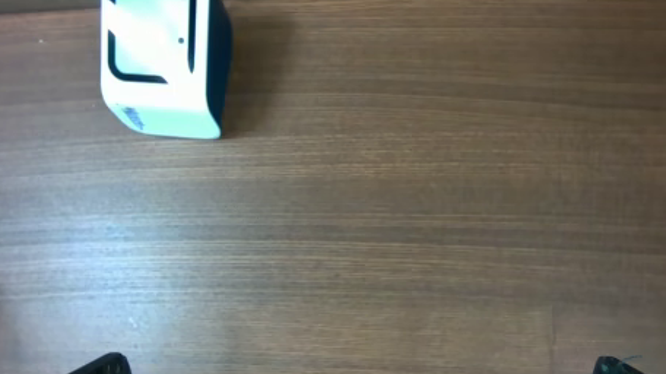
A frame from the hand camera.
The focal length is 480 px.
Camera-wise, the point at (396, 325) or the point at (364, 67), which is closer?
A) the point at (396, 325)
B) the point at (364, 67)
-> A)
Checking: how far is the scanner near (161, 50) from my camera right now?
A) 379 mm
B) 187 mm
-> A)
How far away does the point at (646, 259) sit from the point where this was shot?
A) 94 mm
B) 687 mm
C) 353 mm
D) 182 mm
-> C)
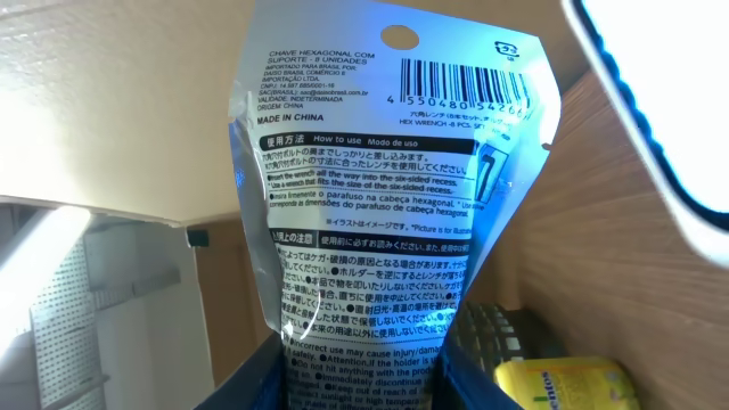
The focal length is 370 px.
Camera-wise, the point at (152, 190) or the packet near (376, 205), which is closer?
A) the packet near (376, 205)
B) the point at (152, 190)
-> A)
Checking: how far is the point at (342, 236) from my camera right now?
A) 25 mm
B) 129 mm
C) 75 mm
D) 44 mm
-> C)
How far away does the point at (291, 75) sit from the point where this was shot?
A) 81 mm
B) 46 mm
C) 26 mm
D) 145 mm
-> A)
